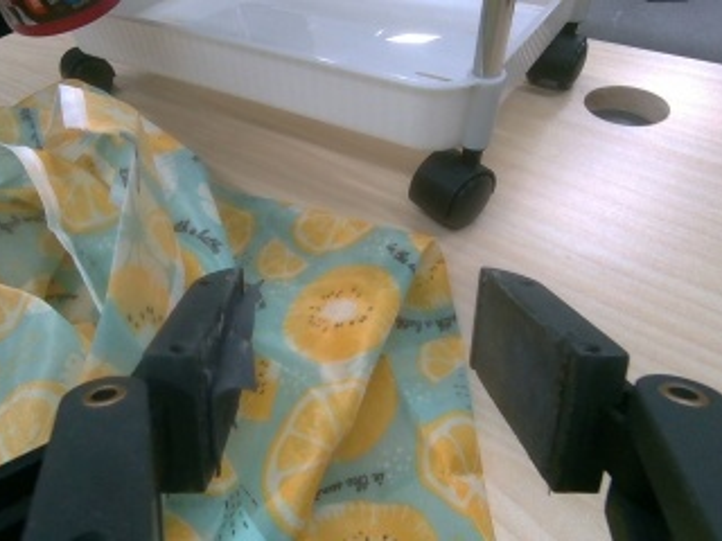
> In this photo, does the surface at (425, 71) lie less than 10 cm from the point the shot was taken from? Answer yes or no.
No
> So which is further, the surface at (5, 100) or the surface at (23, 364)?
The surface at (5, 100)
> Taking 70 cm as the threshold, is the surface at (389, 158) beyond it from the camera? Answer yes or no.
No
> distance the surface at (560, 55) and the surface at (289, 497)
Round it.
32 cm
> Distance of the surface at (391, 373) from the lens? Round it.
19 cm
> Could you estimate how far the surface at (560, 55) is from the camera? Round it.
33 cm
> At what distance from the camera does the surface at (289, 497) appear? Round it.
13 cm
